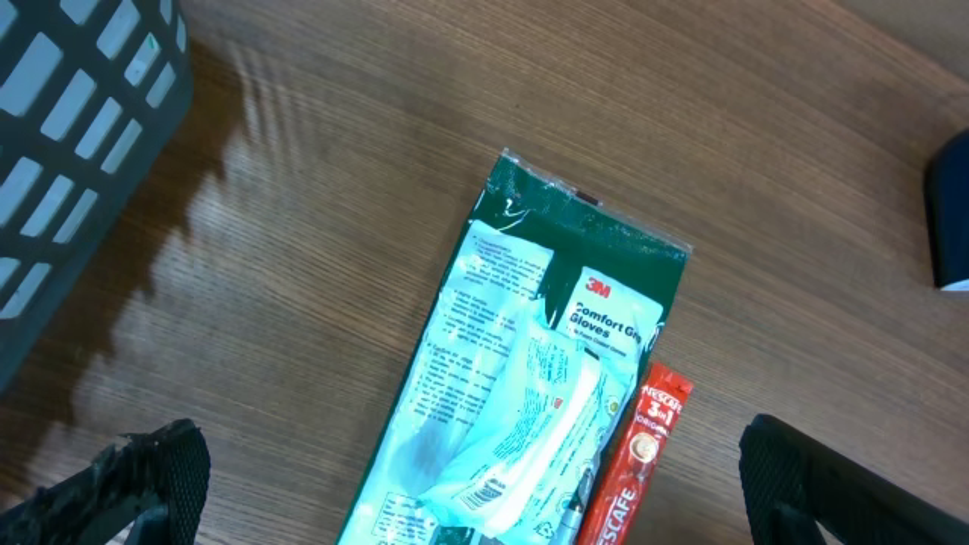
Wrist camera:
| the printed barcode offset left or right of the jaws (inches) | right by 0.1 |
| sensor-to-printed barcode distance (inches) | 9.5 |
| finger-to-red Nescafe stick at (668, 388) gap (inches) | 9.5 |
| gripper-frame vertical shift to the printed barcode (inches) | down by 5.1 |
